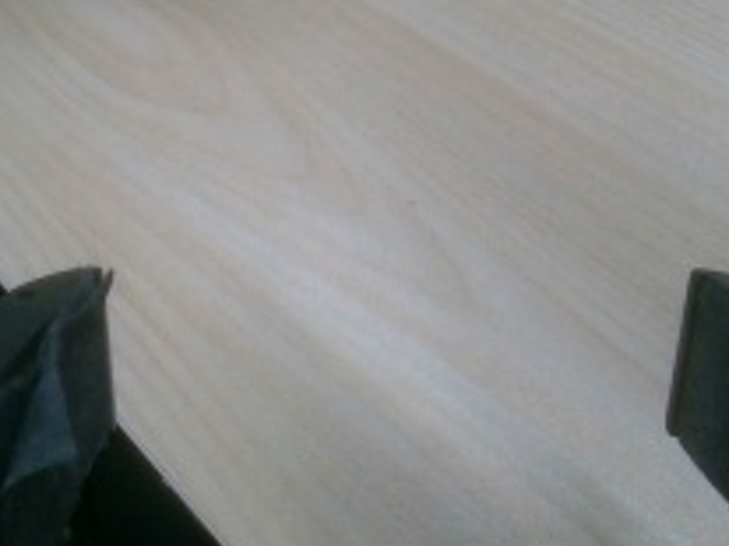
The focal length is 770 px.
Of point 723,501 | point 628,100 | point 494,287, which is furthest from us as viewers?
point 628,100

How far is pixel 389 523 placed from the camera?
0.13 metres

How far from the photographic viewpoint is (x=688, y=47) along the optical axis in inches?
6.91

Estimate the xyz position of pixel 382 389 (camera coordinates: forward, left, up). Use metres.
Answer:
(0.139, -0.003, -0.021)

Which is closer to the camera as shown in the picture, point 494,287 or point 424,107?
point 494,287

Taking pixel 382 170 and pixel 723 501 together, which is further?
pixel 382 170

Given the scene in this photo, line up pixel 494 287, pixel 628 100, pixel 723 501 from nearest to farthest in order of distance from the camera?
pixel 723 501, pixel 494 287, pixel 628 100

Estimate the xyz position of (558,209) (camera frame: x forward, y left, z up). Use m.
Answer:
(0.156, -0.039, 0.013)

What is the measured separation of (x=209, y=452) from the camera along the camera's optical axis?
13.5 cm

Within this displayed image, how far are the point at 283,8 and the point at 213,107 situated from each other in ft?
0.12

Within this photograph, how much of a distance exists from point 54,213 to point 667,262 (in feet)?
0.42

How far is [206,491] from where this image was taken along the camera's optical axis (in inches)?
5.18

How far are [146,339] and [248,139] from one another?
0.05 m

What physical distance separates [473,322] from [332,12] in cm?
9.3

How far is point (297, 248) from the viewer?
0.512 feet

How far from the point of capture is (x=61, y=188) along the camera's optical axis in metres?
0.17

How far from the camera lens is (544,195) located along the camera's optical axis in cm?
15.8

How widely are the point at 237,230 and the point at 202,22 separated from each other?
67 millimetres

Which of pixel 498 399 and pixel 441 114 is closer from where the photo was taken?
pixel 498 399

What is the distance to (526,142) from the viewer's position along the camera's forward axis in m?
0.17

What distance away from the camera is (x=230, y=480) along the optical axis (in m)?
0.13

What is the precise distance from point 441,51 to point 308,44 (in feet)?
0.11

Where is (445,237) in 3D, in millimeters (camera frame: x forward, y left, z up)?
(155, -16, 7)
